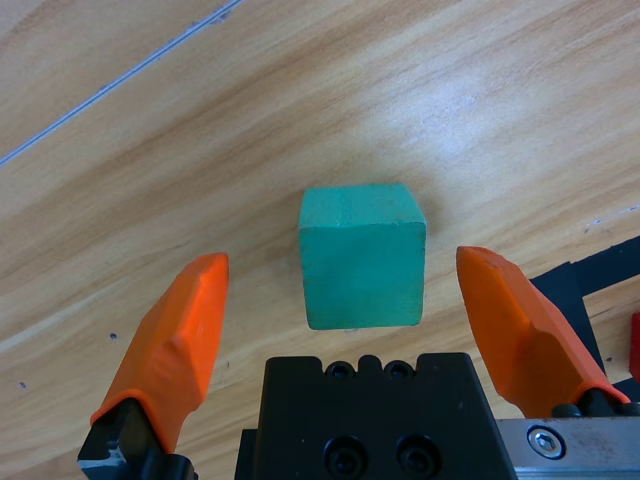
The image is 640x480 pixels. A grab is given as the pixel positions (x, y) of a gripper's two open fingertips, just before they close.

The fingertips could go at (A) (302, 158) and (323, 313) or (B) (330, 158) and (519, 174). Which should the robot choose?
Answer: A

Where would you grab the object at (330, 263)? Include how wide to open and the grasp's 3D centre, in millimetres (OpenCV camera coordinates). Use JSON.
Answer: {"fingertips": [[278, 245], [435, 235]], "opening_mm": 63, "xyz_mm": [15, -1, 158]}

